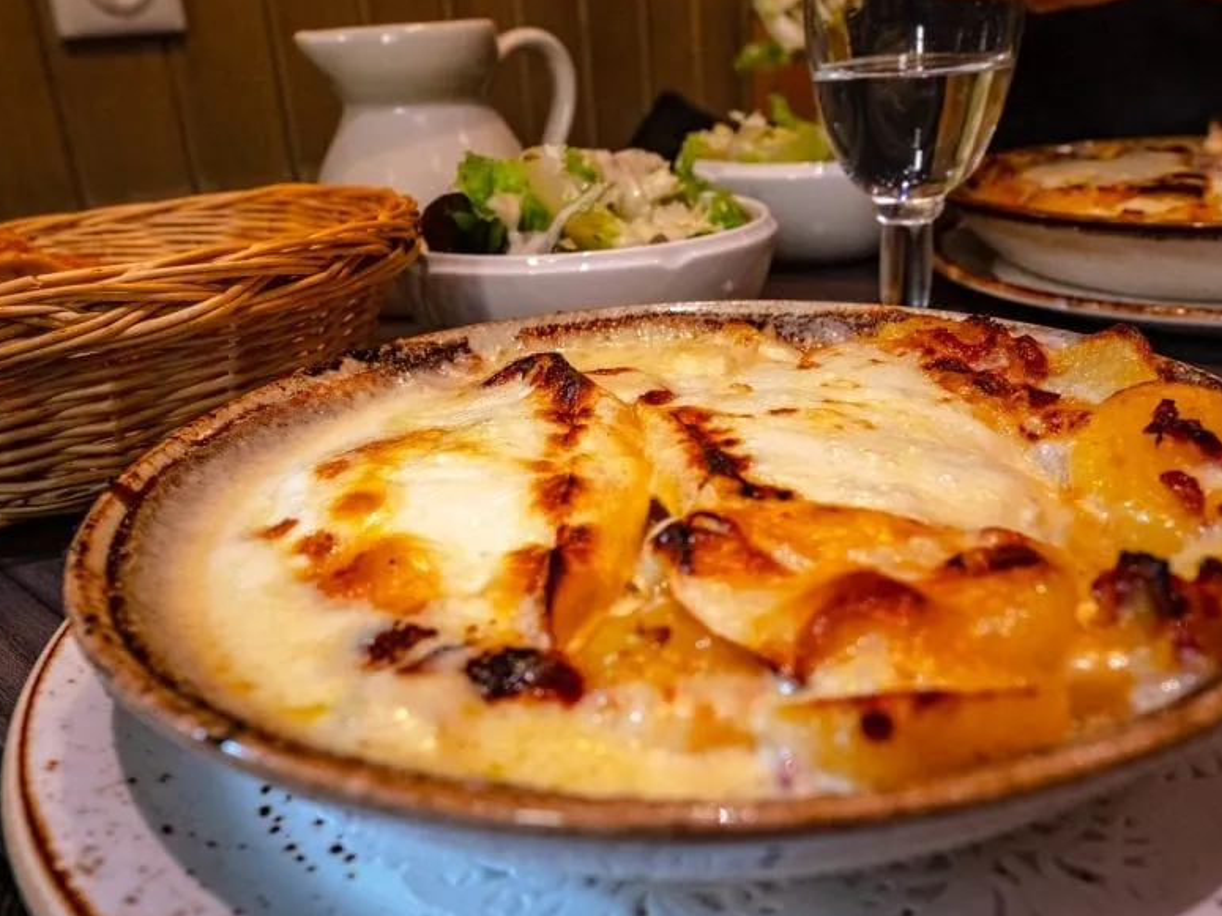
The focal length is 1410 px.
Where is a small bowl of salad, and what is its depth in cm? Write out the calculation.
Position in the image: (582, 235)
Endpoints: (424, 246), (773, 226)
Size in the image = sqrt((773 - 424)^2 + (246 - 226)^2) = 350 px
Physical size: about 12.2 cm
Depth = focal length * physical size / size in the image = 1410 * 12.2 / 350 = 49.1 cm
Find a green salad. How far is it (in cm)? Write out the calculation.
Position in the image: (574, 204)
Endpoints: (426, 210), (737, 201)
Size in the image = sqrt((737 - 426)^2 + (210 - 201)^2) = 311 px
Physical size: about 11.1 cm
Depth = focal length * physical size / size in the image = 1410 * 11.1 / 311 = 50.3 cm
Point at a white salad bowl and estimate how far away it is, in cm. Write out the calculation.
Position in the image: (593, 276)
Endpoints: (409, 295), (770, 257)
Size in the image = sqrt((770 - 409)^2 + (295 - 257)^2) = 363 px
Physical size: about 12.0 cm
Depth = focal length * physical size / size in the image = 1410 * 12.0 / 363 = 46.6 cm
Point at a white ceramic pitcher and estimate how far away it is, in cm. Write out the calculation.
Position in the image: (424, 100)
Endpoints: (344, 111), (573, 78)
Size in the image = sqrt((573 - 344)^2 + (111 - 78)^2) = 231 px
Physical size: about 8.9 cm
Depth = focal length * physical size / size in the image = 1410 * 8.9 / 231 = 54.3 cm
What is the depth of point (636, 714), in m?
0.242
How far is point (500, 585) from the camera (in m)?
0.266
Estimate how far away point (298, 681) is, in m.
0.252
